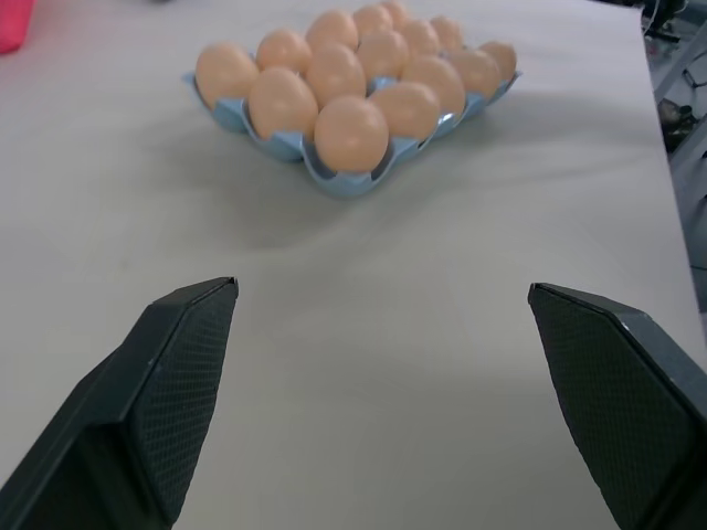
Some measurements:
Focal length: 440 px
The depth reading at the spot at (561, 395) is 0.09 m.
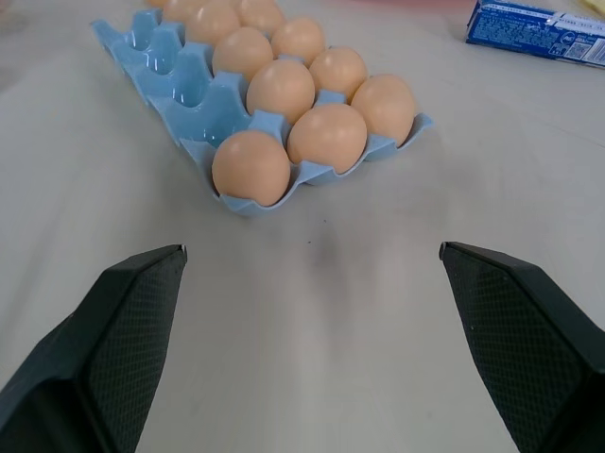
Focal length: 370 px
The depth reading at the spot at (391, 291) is 0.18 m.
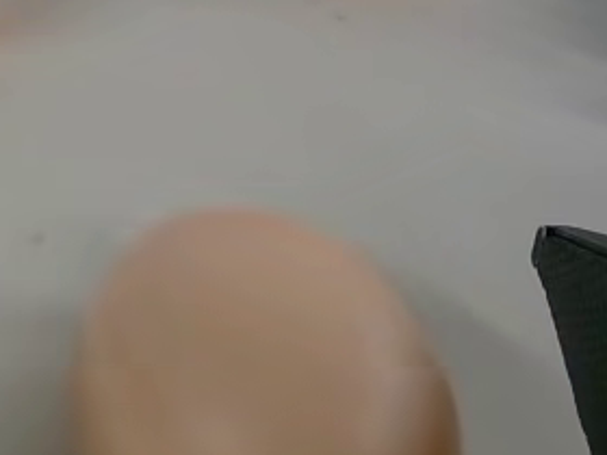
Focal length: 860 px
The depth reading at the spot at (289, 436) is 0.08 m.
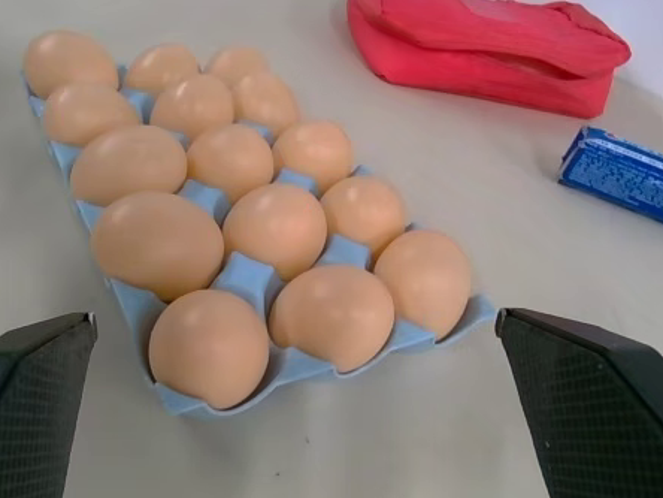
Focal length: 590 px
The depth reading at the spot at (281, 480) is 0.19 m.
